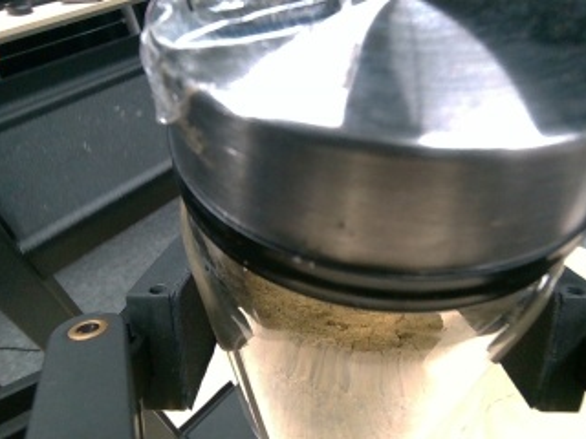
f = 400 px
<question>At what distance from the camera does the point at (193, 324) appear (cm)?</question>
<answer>7.7 cm.</answer>
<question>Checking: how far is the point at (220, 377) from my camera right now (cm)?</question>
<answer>38.7 cm.</answer>
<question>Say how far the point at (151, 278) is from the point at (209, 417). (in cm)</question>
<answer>33.2 cm.</answer>
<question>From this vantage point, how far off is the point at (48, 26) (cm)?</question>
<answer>125.9 cm.</answer>
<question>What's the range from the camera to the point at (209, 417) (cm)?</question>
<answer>35.8 cm.</answer>
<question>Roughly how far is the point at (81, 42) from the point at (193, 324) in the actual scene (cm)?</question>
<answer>191.0 cm.</answer>
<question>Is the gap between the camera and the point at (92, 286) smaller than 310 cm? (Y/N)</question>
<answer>Y.</answer>
